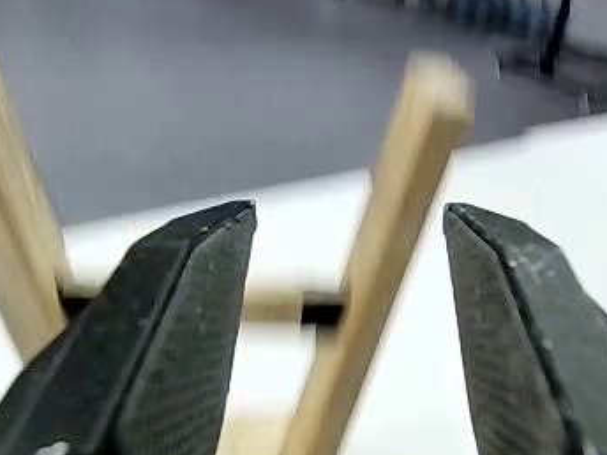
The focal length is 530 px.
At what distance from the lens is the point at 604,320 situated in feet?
0.194

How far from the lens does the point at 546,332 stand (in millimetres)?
58

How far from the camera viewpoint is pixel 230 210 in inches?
3.64

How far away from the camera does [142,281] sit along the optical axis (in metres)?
0.070

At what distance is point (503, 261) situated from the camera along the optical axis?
0.221ft

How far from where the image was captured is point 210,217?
0.290 feet
